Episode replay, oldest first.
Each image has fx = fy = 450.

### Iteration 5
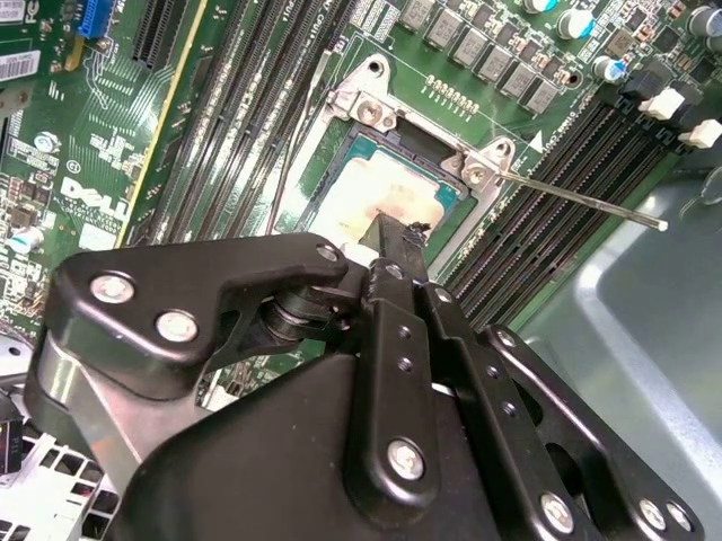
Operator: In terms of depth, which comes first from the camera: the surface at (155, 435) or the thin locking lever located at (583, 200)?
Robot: The closer one is the surface at (155, 435).
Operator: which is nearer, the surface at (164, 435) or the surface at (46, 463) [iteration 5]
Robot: That's the surface at (164, 435).
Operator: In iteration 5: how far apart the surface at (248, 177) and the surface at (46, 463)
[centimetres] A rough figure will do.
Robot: Estimated: 20 cm.

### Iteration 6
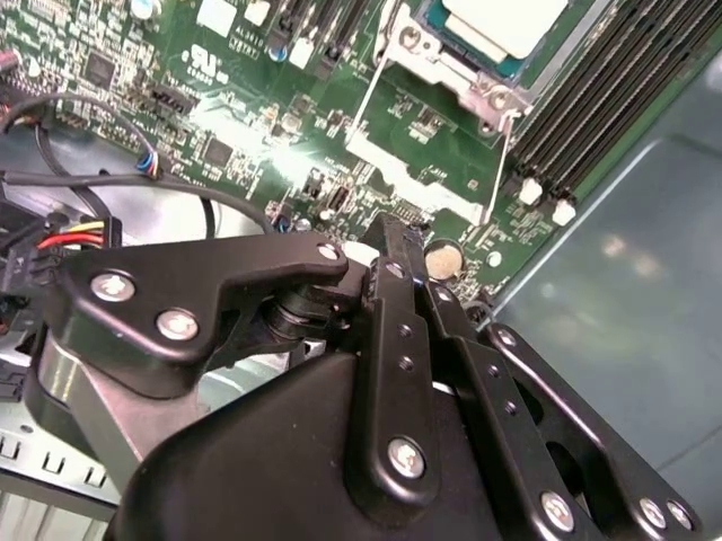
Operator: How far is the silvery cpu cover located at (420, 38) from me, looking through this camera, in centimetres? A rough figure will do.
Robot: I'd say 18 cm.

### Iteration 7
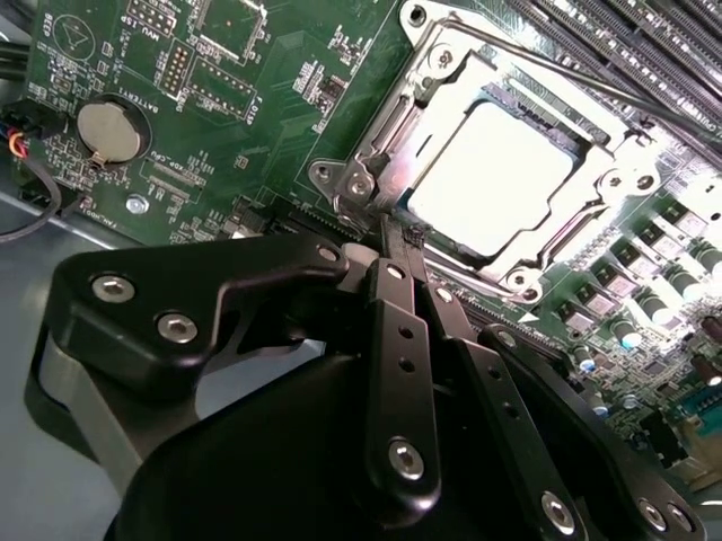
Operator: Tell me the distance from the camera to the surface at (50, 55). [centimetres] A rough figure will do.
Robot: Roughly 14 cm.
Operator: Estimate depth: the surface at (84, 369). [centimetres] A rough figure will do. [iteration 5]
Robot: Estimated at 6 cm.
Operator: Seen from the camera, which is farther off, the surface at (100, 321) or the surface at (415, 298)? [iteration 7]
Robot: The farther one is the surface at (415, 298).
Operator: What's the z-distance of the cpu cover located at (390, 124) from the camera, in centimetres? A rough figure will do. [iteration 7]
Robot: The cpu cover located at (390, 124) sits about 14 cm away.
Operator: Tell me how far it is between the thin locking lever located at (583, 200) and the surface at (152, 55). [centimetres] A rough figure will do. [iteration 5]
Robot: Best guess: 14 cm.
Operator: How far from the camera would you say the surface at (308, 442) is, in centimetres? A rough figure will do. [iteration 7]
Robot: 7 cm.
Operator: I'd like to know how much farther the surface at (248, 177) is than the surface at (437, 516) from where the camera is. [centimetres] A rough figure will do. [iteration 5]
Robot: Around 11 cm deeper.
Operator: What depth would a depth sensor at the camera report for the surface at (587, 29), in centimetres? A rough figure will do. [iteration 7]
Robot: 12 cm.
